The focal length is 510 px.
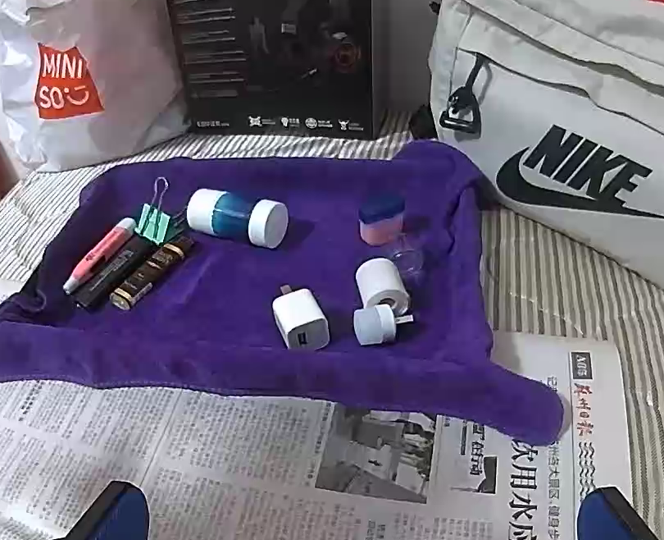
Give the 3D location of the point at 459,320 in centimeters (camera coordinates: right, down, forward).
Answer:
(7.4, 2.9, 28.8)

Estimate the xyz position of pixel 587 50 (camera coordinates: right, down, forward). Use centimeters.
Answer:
(18.7, -17.3, 32.2)

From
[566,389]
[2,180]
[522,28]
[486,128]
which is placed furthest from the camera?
[2,180]

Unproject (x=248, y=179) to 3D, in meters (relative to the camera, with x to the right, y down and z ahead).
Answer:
(-0.073, -0.081, 0.438)

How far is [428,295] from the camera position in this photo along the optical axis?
33.9 cm

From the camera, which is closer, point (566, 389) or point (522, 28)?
point (566, 389)

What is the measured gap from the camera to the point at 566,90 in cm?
33.2

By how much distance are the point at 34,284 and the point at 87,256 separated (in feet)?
0.179

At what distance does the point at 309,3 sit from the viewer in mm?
429

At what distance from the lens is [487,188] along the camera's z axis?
40.7 centimetres

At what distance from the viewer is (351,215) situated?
1.354 feet

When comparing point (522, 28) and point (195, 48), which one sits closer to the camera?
point (522, 28)

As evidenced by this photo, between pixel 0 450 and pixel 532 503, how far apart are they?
0.336 m

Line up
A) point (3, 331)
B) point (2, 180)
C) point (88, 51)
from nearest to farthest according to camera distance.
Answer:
point (3, 331) → point (88, 51) → point (2, 180)

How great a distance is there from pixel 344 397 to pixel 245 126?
363mm

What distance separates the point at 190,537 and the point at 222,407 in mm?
84

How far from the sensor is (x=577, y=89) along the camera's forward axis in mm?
328

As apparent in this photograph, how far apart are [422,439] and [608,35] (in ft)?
1.063

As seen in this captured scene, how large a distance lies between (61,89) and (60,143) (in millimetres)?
79

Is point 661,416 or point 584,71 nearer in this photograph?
point 661,416

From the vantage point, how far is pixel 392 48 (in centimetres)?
52.4

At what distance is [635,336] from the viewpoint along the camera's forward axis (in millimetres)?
308

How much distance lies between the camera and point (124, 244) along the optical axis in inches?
16.29
